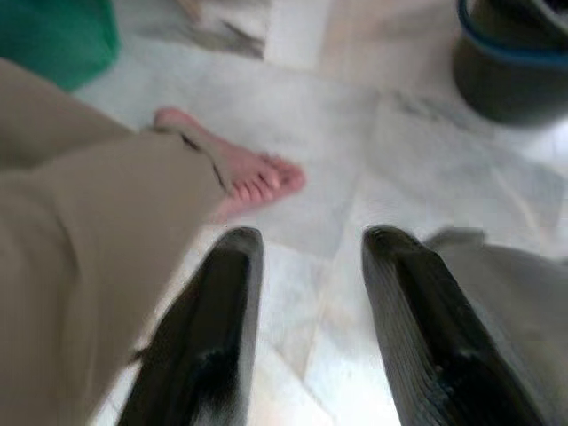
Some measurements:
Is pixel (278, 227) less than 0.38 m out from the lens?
No
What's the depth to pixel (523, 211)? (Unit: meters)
0.58 m
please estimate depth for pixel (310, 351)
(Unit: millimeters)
588 mm
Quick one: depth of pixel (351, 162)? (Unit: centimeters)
62 cm
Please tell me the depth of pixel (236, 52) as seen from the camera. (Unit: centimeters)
69 cm
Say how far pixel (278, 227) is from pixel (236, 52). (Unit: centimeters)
35 cm
